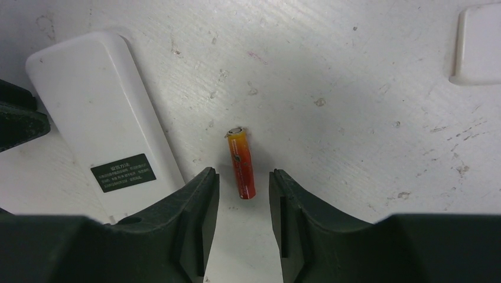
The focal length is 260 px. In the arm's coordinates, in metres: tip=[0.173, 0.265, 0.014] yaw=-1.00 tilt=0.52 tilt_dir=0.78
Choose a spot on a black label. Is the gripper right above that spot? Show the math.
Black label: pixel (127, 172)
Where the gripper would land: (243, 171)
Offset right in the image ≈ -0.065 m
Offset up in the image ≈ 0.002 m
Image right, in the arm's axes = (cos(yaw), sin(yaw)) = (cos(-1.00), sin(-1.00)) = (0.540, -0.841)
Image up, in the arm's axes = (-sin(yaw), cos(yaw)) = (0.841, 0.540)
Move = offset right × image right + offset up × image up = -0.065 × (0.540, -0.841) + 0.002 × (0.841, 0.540) = (-0.033, 0.056) m
New position = tip + move = (0.173, 0.265) + (-0.033, 0.056) = (0.140, 0.321) m
Length of the move = √((-0.033)² + 0.056²) = 0.065 m
Lined up (within 0.02 m)? 0.065 ≥ 0.02, so no
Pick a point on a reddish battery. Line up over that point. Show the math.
Reddish battery: pixel (237, 137)
Where the gripper would land: (243, 171)
Offset right in the image ≈ -0.003 m
Offset up in the image ≈ 0.022 m
Image right, in the arm's axes = (cos(yaw), sin(yaw)) = (cos(-1.00), sin(-1.00)) = (0.540, -0.841)
Image up, in the arm's axes = (-sin(yaw), cos(yaw)) = (0.841, 0.540)
Move = offset right × image right + offset up × image up = -0.003 × (0.540, -0.841) + 0.022 × (0.841, 0.540) = (0.017, 0.014) m
New position = tip + move = (0.173, 0.265) + (0.017, 0.014) = (0.190, 0.279) m
Length of the move = √(0.017² + 0.014²) = 0.022 m
Lined up before moving (within 0.02 m)? 0.022 ≥ 0.02, so no
